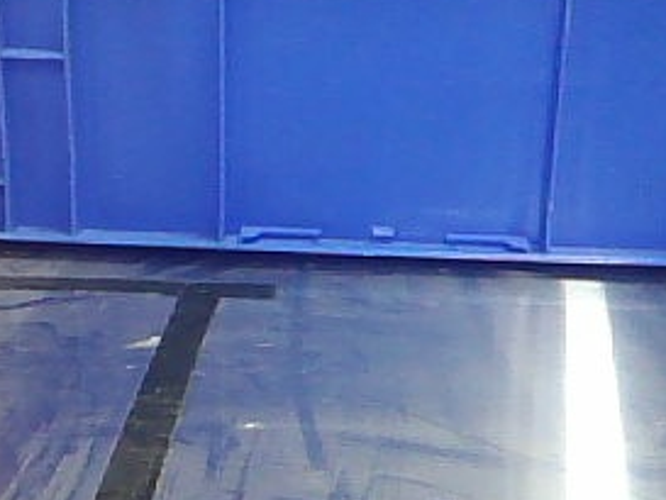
Prompt: Seen from the camera, which is farther off, the point at <232, 379> or the point at <74, 147>?
Response: point at <74, 147>

Prompt: I'd like the distance from the camera to the point at <306, 191>. In inches, please. Digits only.
Response: 20.7

Prompt: Out of the point at <308, 410> and the point at <467, 142>, which is closer in?
Response: point at <308, 410>

Prompt: In this picture, how far from the camera is the point at <408, 174>? In inches, please. Digits only.
Response: 20.5

Prompt: What's the z-distance of the point at <403, 40> from the camera? In inches, please. Digits only.
Response: 19.9

Prompt: Can you estimate how far the point at <306, 191> is from the point at <408, 174>? In inches, please. Digits only.
Response: 1.8

Prompt: Could you work out the distance between the point at <403, 40> and the point at <74, 147>? In inches, please. Digits only.
Response: 5.9

Prompt: Find the distance between the point at <308, 410> and the point at <467, 142>. In inches, please. Digits only.
Response: 7.1

